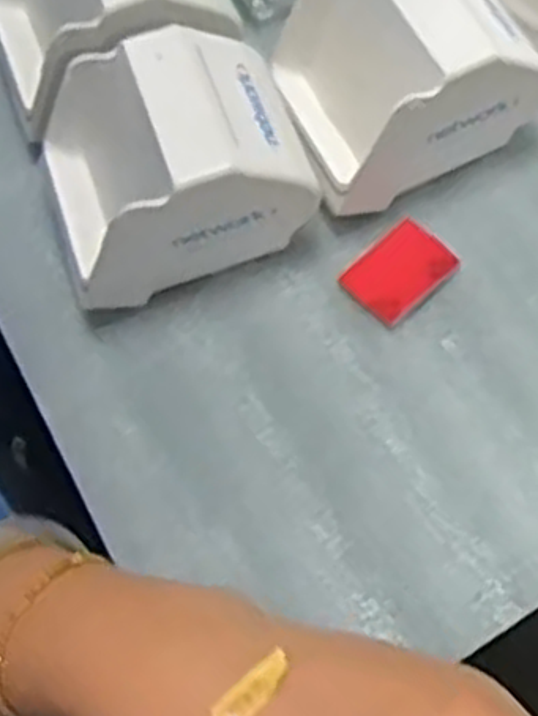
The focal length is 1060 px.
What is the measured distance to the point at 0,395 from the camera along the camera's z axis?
0.763m

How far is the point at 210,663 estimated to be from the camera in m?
0.268

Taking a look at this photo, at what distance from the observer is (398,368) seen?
1.646ft

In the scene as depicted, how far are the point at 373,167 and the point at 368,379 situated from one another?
0.100m

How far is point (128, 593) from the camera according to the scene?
29.7 cm

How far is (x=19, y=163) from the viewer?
0.579m

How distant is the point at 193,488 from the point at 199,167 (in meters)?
0.143

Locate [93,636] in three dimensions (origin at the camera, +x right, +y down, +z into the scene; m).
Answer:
(-0.045, 0.073, 0.287)

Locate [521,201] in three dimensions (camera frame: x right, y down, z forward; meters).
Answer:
(0.129, -0.080, 0.533)

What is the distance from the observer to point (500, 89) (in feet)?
1.585

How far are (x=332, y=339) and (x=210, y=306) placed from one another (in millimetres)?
63

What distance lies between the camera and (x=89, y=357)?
51.9cm

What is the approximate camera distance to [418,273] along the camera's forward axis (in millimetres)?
511

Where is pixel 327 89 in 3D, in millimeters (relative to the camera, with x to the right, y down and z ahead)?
(30, -140, 549)

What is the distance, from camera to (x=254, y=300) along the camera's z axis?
524 mm

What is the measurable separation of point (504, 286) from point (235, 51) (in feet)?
0.561

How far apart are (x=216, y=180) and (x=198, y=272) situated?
71 millimetres

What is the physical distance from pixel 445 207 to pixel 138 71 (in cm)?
16.3
